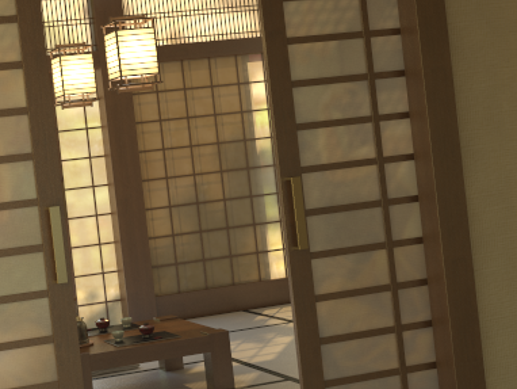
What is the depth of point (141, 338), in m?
7.240
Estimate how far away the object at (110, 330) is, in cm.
778.0
